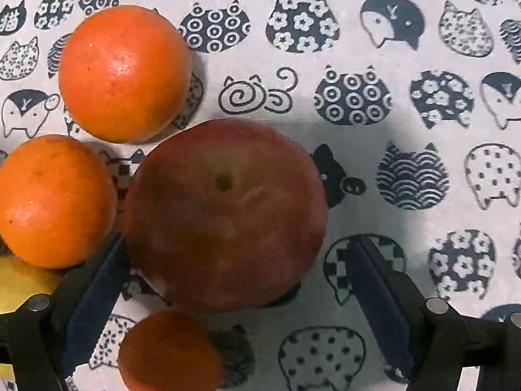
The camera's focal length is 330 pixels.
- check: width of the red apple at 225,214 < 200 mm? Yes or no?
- yes
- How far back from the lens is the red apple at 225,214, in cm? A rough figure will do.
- roughly 9 cm
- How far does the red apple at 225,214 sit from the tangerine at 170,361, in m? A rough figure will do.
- roughly 0.06 m
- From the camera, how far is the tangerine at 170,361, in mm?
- roughly 101 mm
